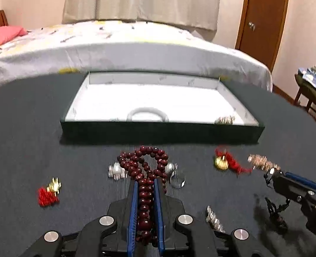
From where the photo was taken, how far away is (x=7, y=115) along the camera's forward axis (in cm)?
27.7

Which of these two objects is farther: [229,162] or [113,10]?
[113,10]

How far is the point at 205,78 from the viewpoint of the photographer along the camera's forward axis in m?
0.437

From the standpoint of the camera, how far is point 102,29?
952 mm

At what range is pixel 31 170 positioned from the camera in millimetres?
186

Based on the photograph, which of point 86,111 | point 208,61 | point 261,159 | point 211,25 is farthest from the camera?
point 211,25

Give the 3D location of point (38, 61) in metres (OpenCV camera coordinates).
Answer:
(-0.421, -0.249, 0.508)

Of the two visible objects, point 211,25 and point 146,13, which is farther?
point 211,25

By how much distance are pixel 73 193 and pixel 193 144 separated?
181mm

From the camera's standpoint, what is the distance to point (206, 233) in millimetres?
64

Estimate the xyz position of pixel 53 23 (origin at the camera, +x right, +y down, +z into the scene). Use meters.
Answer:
(-1.123, -1.193, 1.507)

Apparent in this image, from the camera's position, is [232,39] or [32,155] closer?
[32,155]

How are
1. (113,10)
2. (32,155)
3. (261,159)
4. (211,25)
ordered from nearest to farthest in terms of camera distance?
(32,155) < (261,159) < (113,10) < (211,25)

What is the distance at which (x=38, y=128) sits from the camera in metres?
0.256

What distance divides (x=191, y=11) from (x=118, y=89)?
179.5cm

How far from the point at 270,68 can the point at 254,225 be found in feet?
9.355

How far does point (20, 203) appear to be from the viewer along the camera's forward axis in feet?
0.478

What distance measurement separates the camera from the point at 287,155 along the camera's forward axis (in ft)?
0.907

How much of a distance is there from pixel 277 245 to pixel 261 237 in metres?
0.026

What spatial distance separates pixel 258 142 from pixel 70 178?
1.022 ft

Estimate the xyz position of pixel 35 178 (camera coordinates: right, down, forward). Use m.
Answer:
(-0.151, 0.059, 0.179)

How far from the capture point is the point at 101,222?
7.0 cm

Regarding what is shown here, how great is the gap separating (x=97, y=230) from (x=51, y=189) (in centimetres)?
14.1
